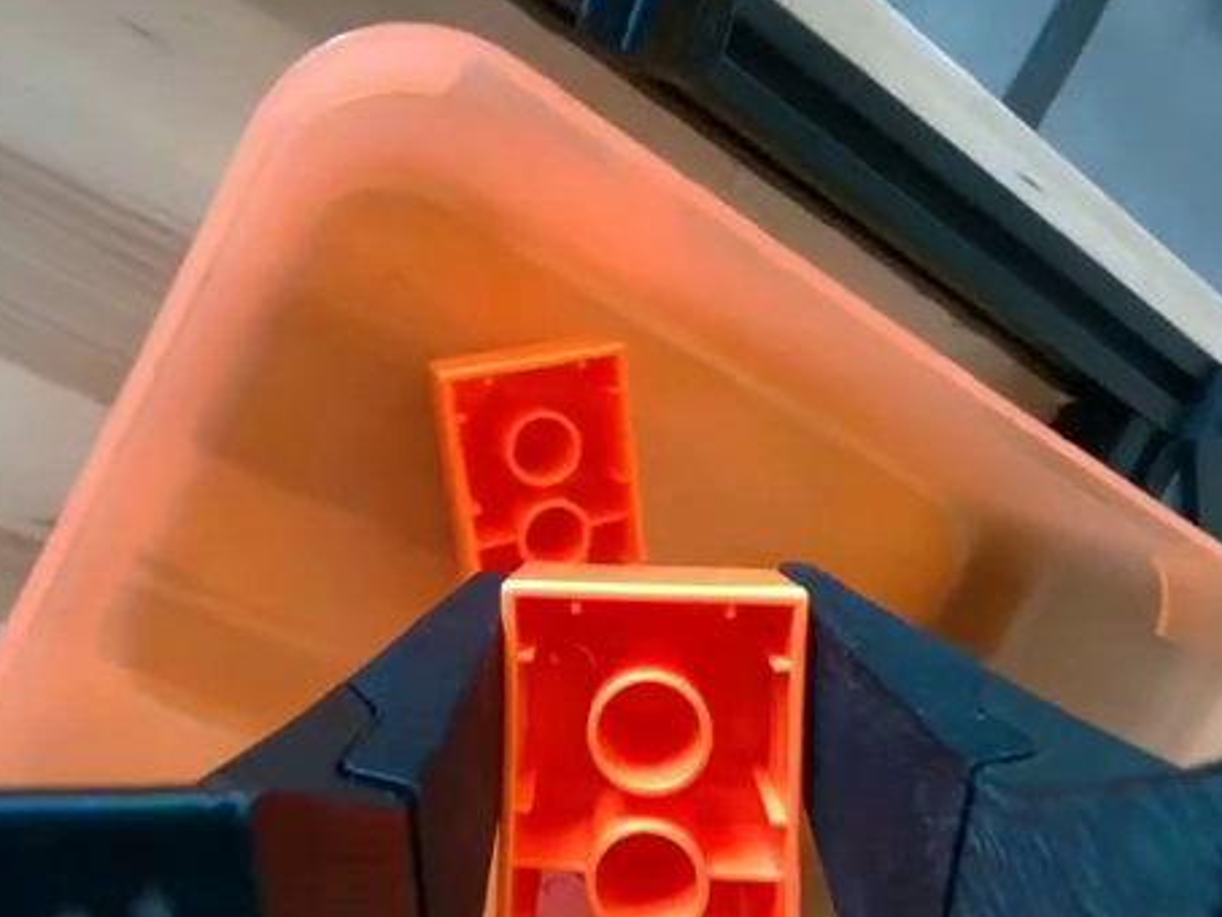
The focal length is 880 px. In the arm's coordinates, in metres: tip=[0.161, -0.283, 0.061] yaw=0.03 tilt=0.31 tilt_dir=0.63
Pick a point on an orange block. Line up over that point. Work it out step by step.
Orange block: pixel (527, 400)
Where the gripper would land: (643, 601)
Offset right in the picture: about -0.004 m
Offset up in the picture: about 0.019 m
Picture right, in the arm's axes = (cos(yaw), sin(yaw)) = (cos(0.03), sin(0.03)) = (1.000, 0.030)
Picture up, in the arm's axes = (-sin(yaw), cos(yaw)) = (-0.030, 1.000)
Move = offset right * picture right + offset up * picture up = -0.004 * (1.000, 0.030) + 0.019 * (-0.030, 1.000) = (-0.005, 0.019) m
Goal = tip + move = (0.161, -0.283) + (-0.005, 0.019) = (0.156, -0.264) m
Distance to move = sqrt((-0.005)^2 + 0.019^2) = 0.01965 m
Lined up to begin with (within 0.02 m)? 0.01965 < 0.02, so yes
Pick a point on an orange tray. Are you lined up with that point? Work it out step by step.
Orange tray: pixel (449, 222)
Where the gripper would land: (643, 601)
Offset right in the picture: about -0.014 m
Offset up in the picture: about 0.050 m
Picture right, in the arm's axes = (cos(yaw), sin(yaw)) = (cos(0.03), sin(0.03)) = (1.000, 0.030)
Picture up, in the arm's axes = (-sin(yaw), cos(yaw)) = (-0.030, 1.000)
Move = offset right * picture right + offset up * picture up = -0.014 * (1.000, 0.030) + 0.050 * (-0.030, 1.000) = (-0.015, 0.050) m
Goal = tip + move = (0.161, -0.283) + (-0.015, 0.050) = (0.146, -0.233) m
Distance to move = sqrt((-0.015)^2 + 0.050^2) = 0.052 m
Lined up (within 0.02 m)? 0.052 >= 0.02, so no
